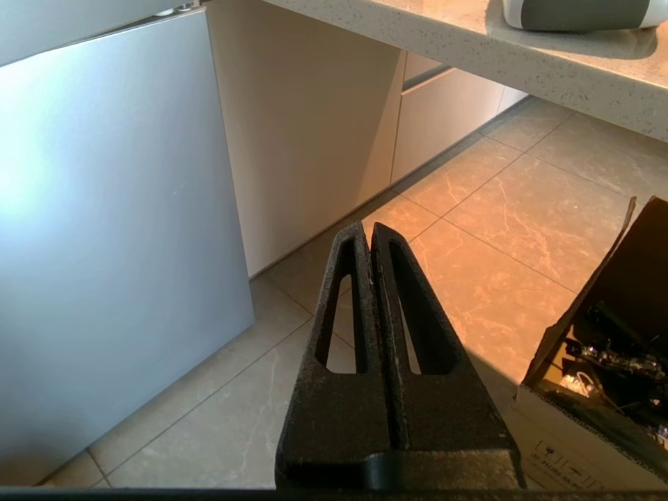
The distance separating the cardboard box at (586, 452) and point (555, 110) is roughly 1.698 m.
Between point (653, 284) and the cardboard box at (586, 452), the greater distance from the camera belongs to point (653, 284).
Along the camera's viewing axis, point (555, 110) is 2.050 m out.
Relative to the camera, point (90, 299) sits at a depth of 0.758 m.
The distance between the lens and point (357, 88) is 1.110 m.
